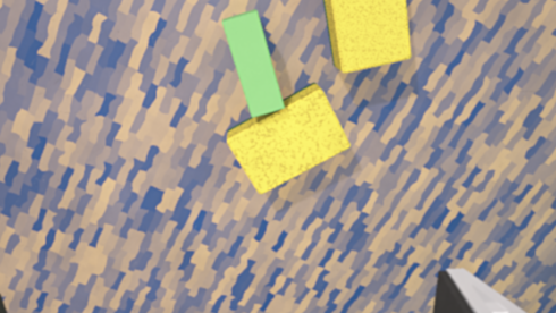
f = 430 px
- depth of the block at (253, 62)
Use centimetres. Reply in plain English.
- Looking through the camera, the block at (253, 62) is about 35.5cm away.
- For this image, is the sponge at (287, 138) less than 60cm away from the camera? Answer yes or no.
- Yes.
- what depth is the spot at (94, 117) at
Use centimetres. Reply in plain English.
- From the lens, the spot at (94, 117) is about 40.3cm away.
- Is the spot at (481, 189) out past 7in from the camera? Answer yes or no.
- Yes.
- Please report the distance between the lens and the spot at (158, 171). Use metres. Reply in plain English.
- The z-distance from the camera to the spot at (158, 171) is 0.428m.
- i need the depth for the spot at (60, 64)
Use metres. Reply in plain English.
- Along the camera's viewing axis, the spot at (60, 64) is 0.383m out.
